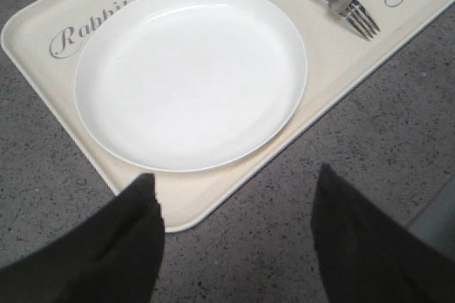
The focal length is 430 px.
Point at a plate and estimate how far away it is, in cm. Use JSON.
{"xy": [191, 77], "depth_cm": 35.3}
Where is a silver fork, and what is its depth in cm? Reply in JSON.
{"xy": [342, 3], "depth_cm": 36.9}
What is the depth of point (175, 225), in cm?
28.8
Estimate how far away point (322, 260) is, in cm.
11.4
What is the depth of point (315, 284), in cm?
26.5
